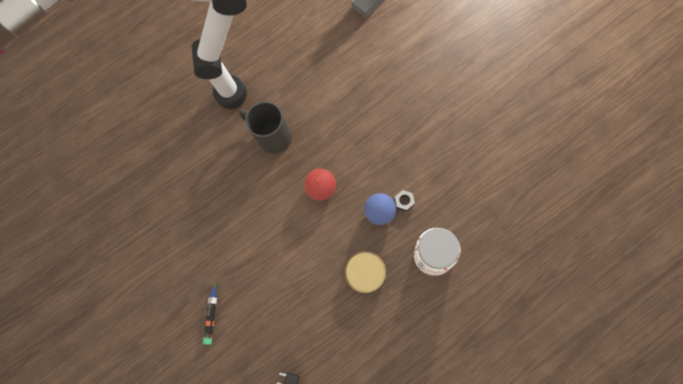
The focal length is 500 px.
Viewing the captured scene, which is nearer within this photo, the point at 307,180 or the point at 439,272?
the point at 439,272

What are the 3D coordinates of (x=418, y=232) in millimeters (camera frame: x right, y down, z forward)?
(166, 86, 1080)

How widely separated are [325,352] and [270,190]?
1.211 feet

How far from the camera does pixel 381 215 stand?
3.395ft

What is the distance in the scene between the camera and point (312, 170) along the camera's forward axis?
113.6 centimetres

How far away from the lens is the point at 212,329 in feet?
3.467

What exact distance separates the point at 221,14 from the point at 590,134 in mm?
805

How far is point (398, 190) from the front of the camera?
1.106 meters

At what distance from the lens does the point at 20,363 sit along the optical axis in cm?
108.8

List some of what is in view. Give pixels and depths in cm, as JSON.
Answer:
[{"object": "ball", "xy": [379, 209], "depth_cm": 103.3}, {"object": "mug", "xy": [267, 123], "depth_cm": 116.8}, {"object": "can", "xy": [365, 272], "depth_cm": 103.4}, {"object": "nut", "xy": [408, 196], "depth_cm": 108.6}]

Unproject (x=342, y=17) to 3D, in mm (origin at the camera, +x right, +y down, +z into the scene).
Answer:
(3, -427, 1227)

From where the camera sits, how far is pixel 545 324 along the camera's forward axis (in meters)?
1.010

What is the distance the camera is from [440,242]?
95.4 cm

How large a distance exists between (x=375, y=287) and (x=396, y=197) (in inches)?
7.78

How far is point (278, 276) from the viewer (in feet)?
3.555

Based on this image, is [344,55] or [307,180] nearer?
[307,180]

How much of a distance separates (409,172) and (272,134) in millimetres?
312
